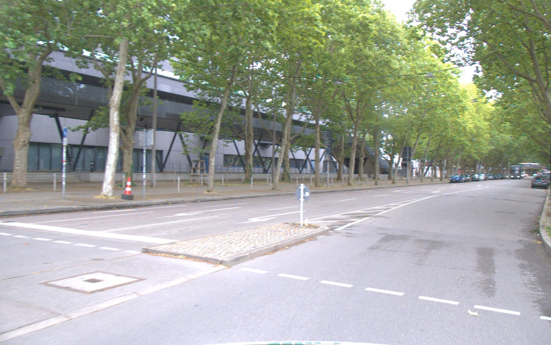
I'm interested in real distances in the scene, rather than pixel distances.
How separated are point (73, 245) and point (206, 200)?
1496 cm

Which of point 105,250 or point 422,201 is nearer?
point 105,250

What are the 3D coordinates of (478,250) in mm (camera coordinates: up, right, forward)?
(-1582, 4085, 9515)

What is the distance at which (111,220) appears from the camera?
549 inches

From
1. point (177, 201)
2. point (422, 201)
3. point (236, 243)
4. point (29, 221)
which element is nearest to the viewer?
point (236, 243)

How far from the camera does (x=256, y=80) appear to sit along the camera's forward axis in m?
47.5

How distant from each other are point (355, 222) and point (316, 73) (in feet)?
64.9

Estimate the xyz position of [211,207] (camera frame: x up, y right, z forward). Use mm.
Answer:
(-1481, -2859, 19187)

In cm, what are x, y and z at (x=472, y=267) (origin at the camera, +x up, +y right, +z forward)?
(-156, 324, 780)

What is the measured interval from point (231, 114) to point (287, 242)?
32.1 meters

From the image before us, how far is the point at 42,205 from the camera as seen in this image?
57.1 ft

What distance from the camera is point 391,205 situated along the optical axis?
20.6 meters

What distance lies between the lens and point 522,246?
10284 millimetres

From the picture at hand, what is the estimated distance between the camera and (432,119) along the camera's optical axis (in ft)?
186

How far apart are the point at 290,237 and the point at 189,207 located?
10.1m

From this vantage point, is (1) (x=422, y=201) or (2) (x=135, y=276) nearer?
(2) (x=135, y=276)

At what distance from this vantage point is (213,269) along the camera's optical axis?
698cm

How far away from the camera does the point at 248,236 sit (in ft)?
31.5

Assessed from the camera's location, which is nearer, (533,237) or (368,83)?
(533,237)

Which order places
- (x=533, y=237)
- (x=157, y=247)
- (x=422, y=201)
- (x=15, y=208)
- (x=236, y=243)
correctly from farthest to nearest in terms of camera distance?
(x=422, y=201), (x=15, y=208), (x=533, y=237), (x=236, y=243), (x=157, y=247)

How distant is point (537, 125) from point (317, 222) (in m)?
50.6

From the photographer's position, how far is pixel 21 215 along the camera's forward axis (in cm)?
1552

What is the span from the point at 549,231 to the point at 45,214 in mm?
15493
